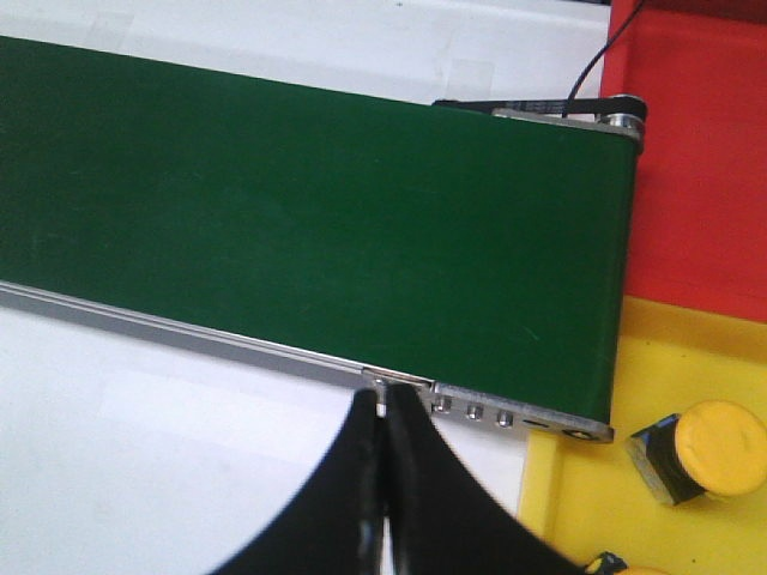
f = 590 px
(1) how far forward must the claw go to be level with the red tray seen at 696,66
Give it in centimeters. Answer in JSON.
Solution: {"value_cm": 33.3}
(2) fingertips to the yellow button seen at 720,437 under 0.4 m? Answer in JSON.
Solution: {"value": true}
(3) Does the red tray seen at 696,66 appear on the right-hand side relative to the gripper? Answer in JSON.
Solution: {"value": true}
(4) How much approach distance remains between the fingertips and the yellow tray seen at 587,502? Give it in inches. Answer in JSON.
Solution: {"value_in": 5.9}
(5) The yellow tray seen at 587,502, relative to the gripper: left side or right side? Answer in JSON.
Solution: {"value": "right"}
